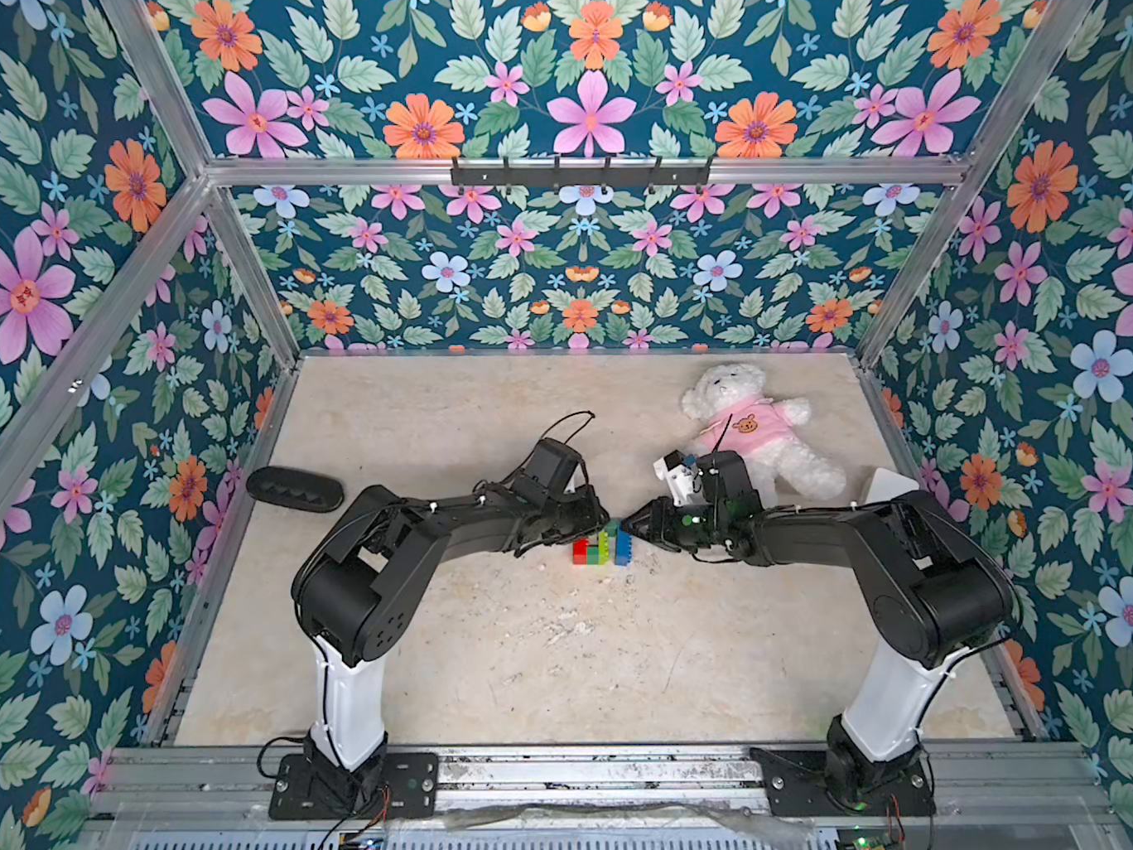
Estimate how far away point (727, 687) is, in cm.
83.2
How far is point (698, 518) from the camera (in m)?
0.845
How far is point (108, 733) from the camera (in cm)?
78.0
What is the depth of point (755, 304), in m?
1.172
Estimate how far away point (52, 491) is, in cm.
69.7
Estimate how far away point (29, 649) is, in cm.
66.7
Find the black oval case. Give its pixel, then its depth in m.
(302, 490), 0.985 m
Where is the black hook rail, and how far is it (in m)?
(461, 176), 0.929 m
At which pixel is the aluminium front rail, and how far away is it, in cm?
(151, 809), 73.9 cm
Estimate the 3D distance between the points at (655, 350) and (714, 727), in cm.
70.1
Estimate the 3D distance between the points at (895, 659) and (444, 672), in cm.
56.5
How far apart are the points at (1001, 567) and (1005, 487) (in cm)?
12.0
